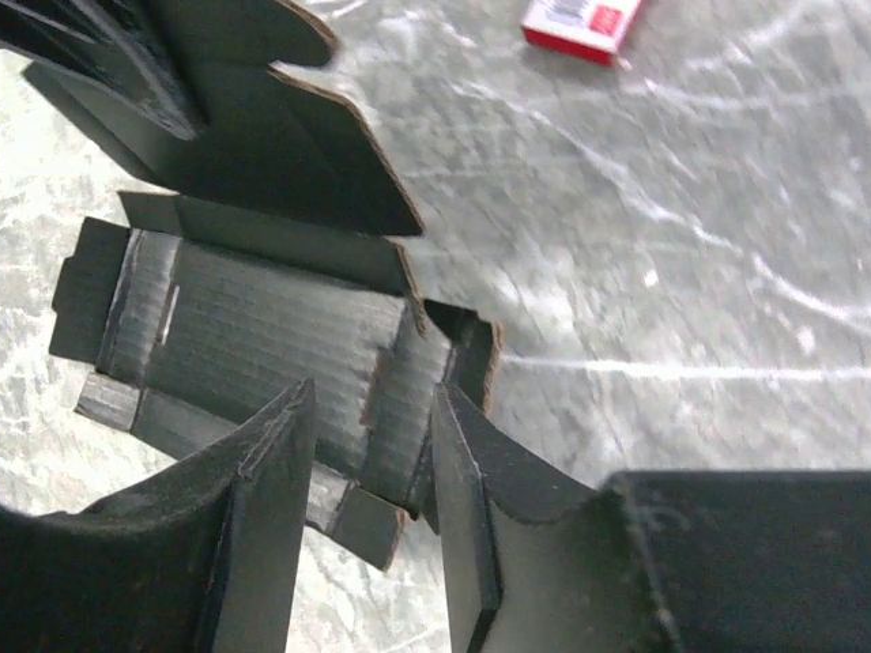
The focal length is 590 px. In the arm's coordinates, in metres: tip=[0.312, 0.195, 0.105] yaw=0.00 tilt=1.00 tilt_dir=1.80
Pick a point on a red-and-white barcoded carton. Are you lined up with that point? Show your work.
Red-and-white barcoded carton: at (580, 27)
Spot straight below the gripper: (463, 390)
Error right in the image ≈ 0.051 m
Error up in the image ≈ 0.135 m
Image right, in the arm's axes = (cos(yaw), sin(yaw)) = (cos(0.00), sin(0.00)) = (1.000, 0.000)
Image up, in the arm's axes = (-sin(yaw), cos(yaw)) = (0.000, 1.000)
Move = error right * image right + error up * image up = 0.051 * (1.000, 0.000) + 0.135 * (0.000, 1.000) = (0.051, 0.135) m
Goal = tip + move = (0.312, 0.195) + (0.051, 0.135) = (0.363, 0.330) m
Length of the move = sqrt(0.051^2 + 0.135^2) = 0.144 m
Lined up (within 0.02 m)? 0.144 >= 0.02, so no
